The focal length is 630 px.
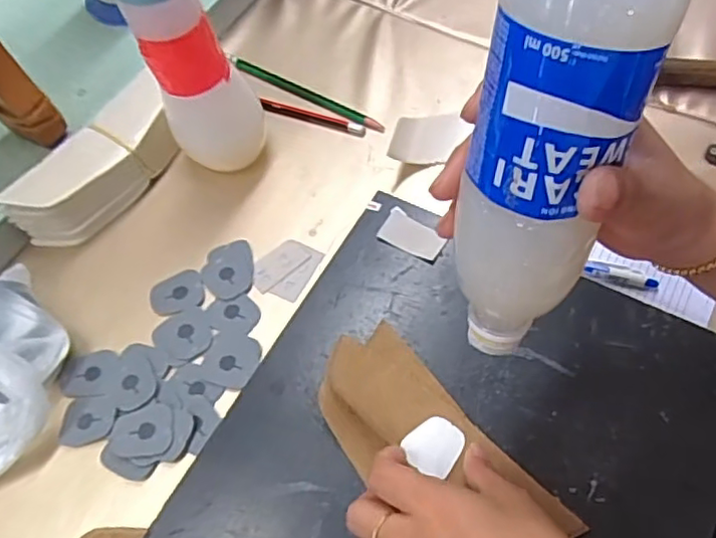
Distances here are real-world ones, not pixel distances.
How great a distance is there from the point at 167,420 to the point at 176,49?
24.7 cm

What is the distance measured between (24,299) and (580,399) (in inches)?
15.51

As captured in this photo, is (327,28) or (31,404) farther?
(327,28)

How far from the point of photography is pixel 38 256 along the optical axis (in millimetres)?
527

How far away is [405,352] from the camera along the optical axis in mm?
425

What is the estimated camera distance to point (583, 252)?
26.1cm

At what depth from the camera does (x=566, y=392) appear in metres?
0.397

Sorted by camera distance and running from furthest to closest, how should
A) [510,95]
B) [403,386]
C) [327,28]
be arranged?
[327,28]
[403,386]
[510,95]

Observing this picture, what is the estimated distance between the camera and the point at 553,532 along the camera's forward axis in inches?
11.47

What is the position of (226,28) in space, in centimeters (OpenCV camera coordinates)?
(-12.2, -22.9, 63.9)

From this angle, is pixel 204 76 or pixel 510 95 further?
pixel 204 76

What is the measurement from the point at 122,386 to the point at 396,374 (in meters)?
0.195

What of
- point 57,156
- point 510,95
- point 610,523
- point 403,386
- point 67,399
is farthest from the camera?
point 57,156

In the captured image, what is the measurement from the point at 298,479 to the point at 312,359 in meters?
0.078

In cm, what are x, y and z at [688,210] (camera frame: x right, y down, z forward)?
(14.6, -2.6, 26.3)

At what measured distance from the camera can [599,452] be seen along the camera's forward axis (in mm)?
376

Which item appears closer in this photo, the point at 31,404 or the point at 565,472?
the point at 565,472

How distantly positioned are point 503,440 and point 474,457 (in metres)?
0.033

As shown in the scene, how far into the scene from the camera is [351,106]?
563 millimetres

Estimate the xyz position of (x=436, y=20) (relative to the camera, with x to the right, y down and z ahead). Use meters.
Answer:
(0.078, -0.240, 0.616)

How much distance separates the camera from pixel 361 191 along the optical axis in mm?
521

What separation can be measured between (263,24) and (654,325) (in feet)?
1.485

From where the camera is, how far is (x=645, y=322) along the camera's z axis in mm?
413
